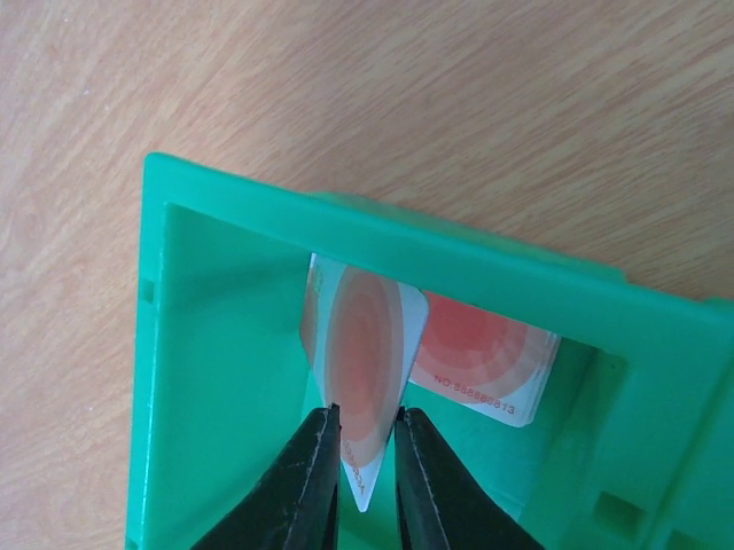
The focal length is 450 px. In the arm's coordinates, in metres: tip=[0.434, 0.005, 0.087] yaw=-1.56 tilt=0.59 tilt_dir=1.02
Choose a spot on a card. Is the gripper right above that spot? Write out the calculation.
Card: pixel (483, 360)
Spot straight below the gripper: (457, 352)
Offset right in the picture ≈ 0.008 m
Offset up in the picture ≈ -0.001 m
Picture right, in the arm's axes = (cos(yaw), sin(yaw)) = (cos(-1.56), sin(-1.56)) = (0.011, -1.000)
Picture up, in the arm's axes = (-sin(yaw), cos(yaw)) = (1.000, 0.011)
Move = offset right · picture right + offset up · picture up = 0.008 · (0.011, -1.000) + (-0.001) · (1.000, 0.011) = (-0.001, -0.008) m
Target = tip + move = (0.434, 0.005) + (-0.001, -0.008) = (0.433, -0.003) m
Length of the move = √((-0.001)² + (-0.008)²) = 0.008 m
Lined up (within 0.02 m)? 0.008 < 0.02, so yes
